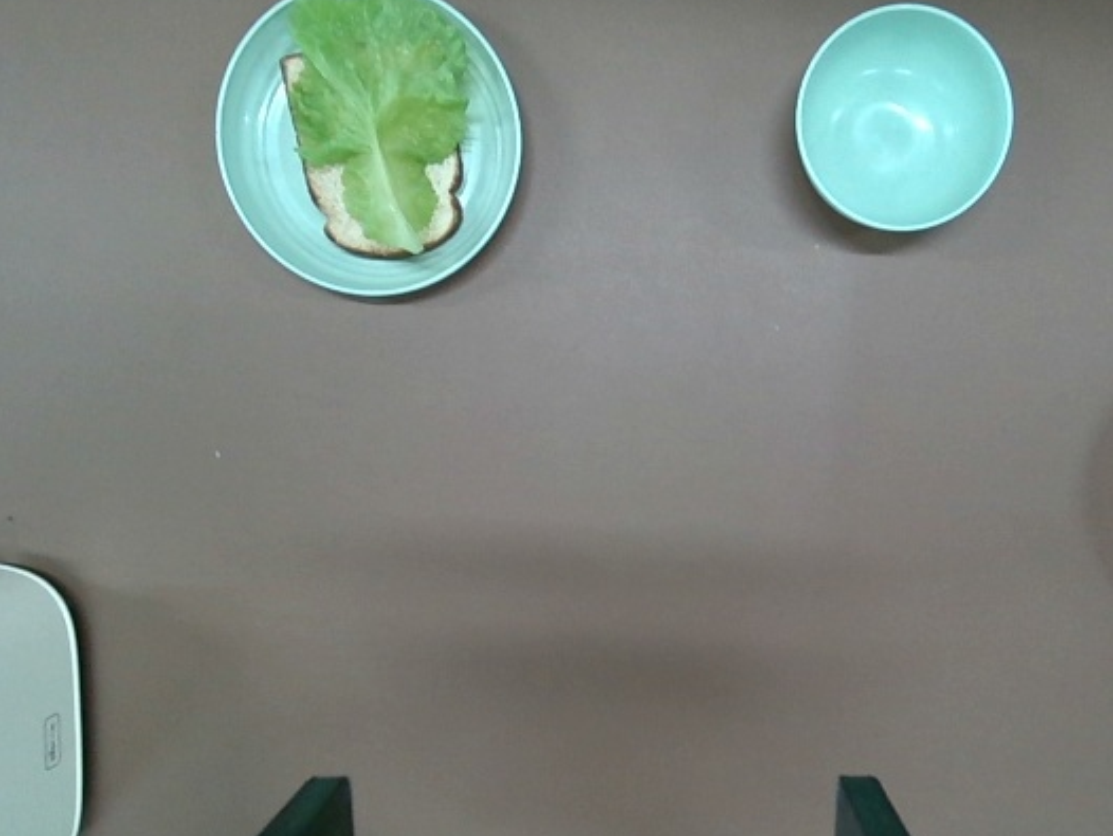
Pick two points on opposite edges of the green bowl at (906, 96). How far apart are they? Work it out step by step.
Actual span ≈ 13.7 cm
Edge pixels: (796, 117), (1012, 117)
Apparent span = 1012 − 796 = 216 px
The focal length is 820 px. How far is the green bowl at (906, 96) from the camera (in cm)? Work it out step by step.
Distance from the camera = focal length × actual span / apparent span = 820 × 13.7 / 216 = 52.0 cm
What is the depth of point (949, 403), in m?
0.576
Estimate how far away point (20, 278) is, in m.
0.569
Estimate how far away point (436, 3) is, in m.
0.523
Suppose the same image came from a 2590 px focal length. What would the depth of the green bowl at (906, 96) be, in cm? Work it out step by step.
Distance from the camera = focal length × actual span / apparent span = 2590 × 13.7 / 216 = 164.3 cm
